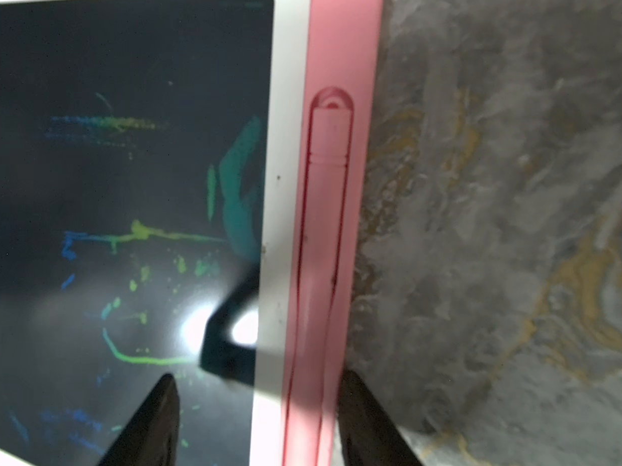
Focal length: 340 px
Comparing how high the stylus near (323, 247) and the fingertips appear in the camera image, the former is higher.
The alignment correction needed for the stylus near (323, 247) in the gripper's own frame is 1.5 centimetres to the right and 3.9 centimetres up.
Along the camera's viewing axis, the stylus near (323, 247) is 8.8 centimetres out.
